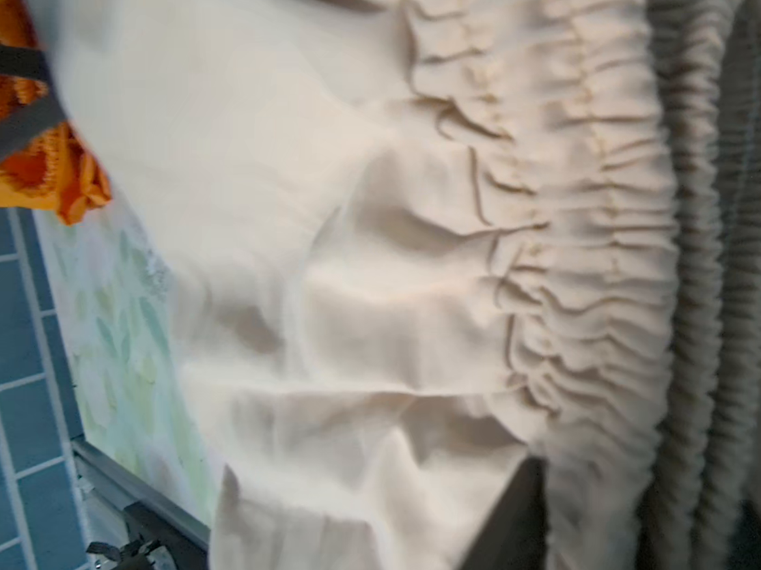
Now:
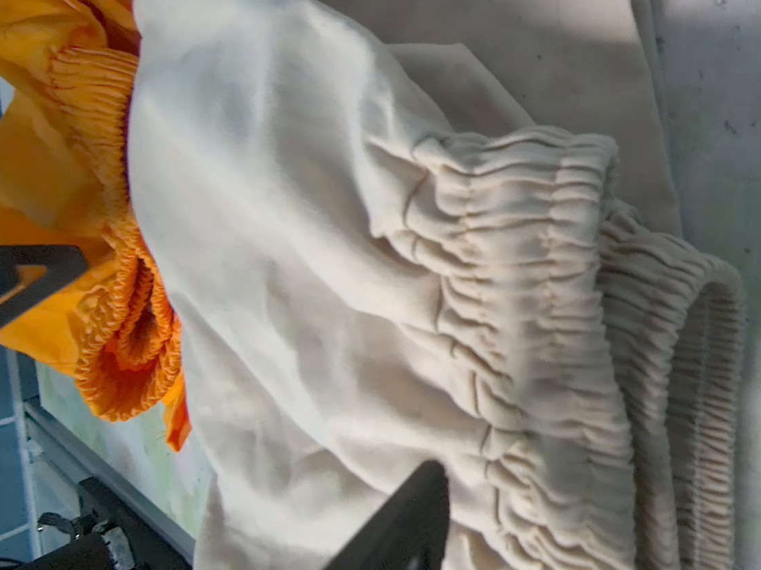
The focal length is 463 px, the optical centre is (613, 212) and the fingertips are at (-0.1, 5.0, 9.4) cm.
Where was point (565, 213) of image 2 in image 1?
out of view
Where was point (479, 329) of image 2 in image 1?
[463, 60]
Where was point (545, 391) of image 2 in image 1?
[558, 124]
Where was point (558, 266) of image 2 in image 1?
out of view
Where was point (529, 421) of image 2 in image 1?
[539, 199]
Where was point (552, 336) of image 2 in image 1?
[566, 26]
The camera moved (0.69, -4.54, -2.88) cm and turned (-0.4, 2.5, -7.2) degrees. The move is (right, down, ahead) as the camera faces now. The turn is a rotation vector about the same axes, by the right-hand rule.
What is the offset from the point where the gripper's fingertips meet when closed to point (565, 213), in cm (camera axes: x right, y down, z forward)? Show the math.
Same point in image 1: out of view, so can't triangulate
Estimated depth ≈ 8.8 cm
Right of the camera = (x - centre x) * depth / focal length = (565 - 613) * 8.8 / 463 = -0.9 cm
Down from the camera = (y - centre y) * depth / focal length = (213 - 212) * 8.8 / 463 = 0.0 cm
From the fingertips = (right, down, depth) - fingertips = (-0.9, 0.0, 8.8) - (-0.1, 5.0, 9.4) = (-0.8, -5.0, -0.6) cm
Is that point where the fingertips would close? no
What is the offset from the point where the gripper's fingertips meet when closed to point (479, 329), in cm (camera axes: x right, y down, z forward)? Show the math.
Same point in image 1: (463, 60)
Lens distortion: small
Without the rotation = (463, 60) rotated by (0.4, -2.5, 7.2) degrees = (461, 35)
Shift in y = 35 - 329 = -294 px
Pixels from centre = 35 - 212 = -177 px
Depth = (focal length * move down - pixels from centre * move ahead) / shift = (463 * (-4.54) - (-177) * (-2.88)) / (-294) = (-2102.02 - 509.76) / (-294) = -2611.78 / (-294) = 8.9 cm
Right of the camera = (x - centre x) * depth / focal length = (479 - 613) * 8.9 / 463 = -2.6 cm
Down from the camera = (y - centre y) * depth / focal length = (329 - 212) * 8.9 / 463 = 2.2 cm
From the fingertips = (right, down, depth) - fingertips = (-2.6, 2.2, 8.9) - (-0.1, 5.0, 9.4) = (-2.5, -2.8, -0.5) cm
Is that point where the fingertips would close? no
